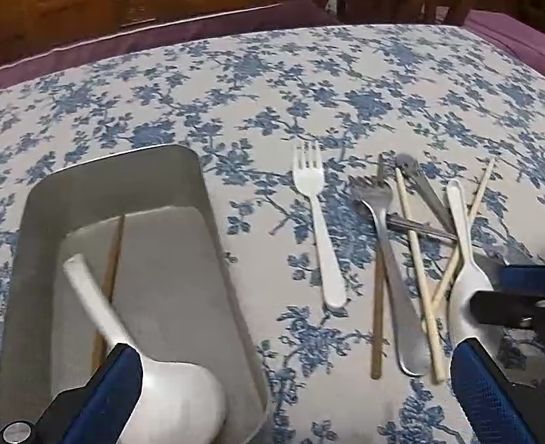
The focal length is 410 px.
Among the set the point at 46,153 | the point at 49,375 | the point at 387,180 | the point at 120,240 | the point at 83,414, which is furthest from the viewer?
the point at 46,153

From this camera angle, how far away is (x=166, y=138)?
38.1cm

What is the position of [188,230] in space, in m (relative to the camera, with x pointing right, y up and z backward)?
(-0.059, -0.006, -0.288)

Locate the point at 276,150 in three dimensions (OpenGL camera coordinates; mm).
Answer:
(3, 63, -360)

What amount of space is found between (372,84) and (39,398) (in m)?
0.454

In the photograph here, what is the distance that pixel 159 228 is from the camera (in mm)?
289

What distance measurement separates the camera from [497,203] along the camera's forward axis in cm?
30.2

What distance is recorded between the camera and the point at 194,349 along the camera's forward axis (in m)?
0.220

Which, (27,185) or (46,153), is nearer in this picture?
(27,185)

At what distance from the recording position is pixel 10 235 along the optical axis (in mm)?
291

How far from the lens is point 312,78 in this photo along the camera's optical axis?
47.5 centimetres

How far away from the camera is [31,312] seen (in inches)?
8.10

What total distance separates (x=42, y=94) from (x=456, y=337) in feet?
1.873

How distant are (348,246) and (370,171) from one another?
0.292 ft

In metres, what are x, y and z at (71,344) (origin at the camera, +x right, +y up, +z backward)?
(-0.122, -0.073, -0.220)

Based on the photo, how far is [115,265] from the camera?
0.264 meters

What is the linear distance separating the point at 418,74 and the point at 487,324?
395 millimetres

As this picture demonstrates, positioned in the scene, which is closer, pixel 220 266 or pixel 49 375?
pixel 49 375

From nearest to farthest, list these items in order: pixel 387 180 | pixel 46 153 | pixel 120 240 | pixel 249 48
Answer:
pixel 120 240 < pixel 387 180 < pixel 46 153 < pixel 249 48

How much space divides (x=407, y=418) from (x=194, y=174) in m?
0.201

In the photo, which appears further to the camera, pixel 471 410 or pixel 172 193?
pixel 172 193

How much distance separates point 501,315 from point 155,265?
211 mm

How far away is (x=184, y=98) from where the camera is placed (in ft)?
1.460
